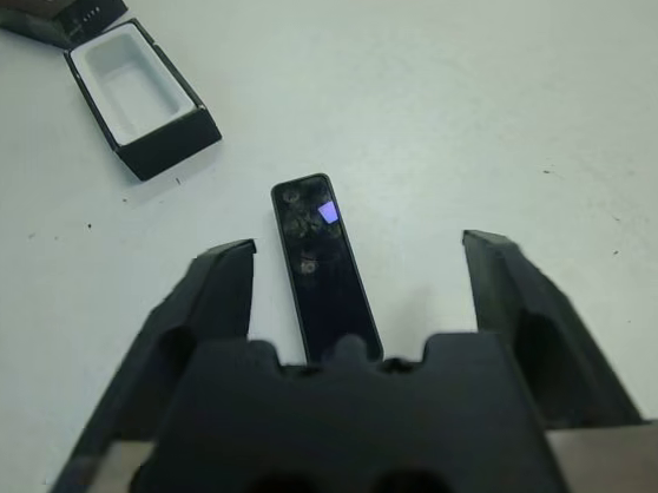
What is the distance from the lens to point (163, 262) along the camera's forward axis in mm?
172

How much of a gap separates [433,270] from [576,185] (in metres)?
0.09

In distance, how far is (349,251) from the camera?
0.480ft

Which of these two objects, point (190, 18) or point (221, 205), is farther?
point (190, 18)

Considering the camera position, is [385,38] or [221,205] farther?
[385,38]

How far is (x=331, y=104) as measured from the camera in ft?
0.69

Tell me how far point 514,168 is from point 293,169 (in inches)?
4.51

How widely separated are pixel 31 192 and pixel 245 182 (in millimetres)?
121

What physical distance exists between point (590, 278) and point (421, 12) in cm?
20.6

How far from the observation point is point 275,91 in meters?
0.22

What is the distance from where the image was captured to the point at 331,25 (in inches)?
9.67

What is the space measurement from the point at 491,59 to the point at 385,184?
0.373 feet

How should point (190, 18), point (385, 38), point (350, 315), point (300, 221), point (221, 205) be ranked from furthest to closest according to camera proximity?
1. point (190, 18)
2. point (385, 38)
3. point (221, 205)
4. point (300, 221)
5. point (350, 315)

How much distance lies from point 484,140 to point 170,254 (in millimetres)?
169

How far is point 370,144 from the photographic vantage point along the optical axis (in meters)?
0.19

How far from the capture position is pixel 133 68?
235mm

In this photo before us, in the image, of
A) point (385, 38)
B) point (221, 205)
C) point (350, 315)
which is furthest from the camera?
point (385, 38)

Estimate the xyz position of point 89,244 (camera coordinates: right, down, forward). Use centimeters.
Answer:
(-11.7, -0.1, 18.3)

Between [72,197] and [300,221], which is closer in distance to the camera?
[300,221]

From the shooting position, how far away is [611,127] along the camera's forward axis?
17.5cm

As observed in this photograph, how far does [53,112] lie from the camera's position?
23.7 centimetres

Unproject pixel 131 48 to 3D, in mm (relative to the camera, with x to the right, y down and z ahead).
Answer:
(-121, -121, 229)

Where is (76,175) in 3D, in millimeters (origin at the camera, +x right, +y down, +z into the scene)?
(-139, -39, 207)
